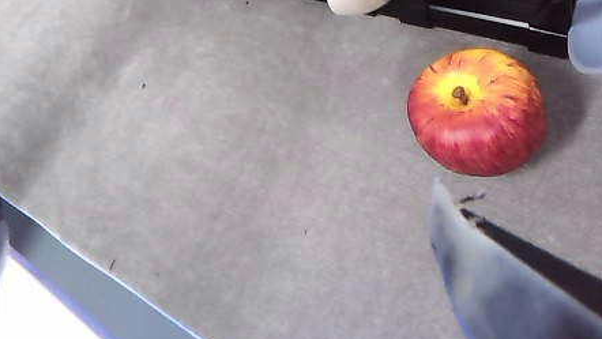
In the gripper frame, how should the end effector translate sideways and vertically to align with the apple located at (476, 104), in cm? 13.8 centimetres right and 5.5 centimetres down
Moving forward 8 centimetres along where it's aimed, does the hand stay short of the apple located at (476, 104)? yes
